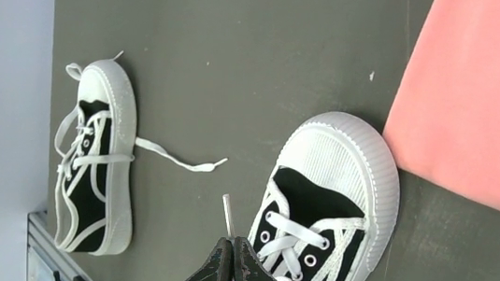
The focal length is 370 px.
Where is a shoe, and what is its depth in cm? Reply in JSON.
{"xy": [324, 220], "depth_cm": 25.4}
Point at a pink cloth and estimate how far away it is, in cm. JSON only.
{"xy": [464, 129], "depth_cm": 21.8}
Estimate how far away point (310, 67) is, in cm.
29.3
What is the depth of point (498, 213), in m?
0.22
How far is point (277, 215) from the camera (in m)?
0.27
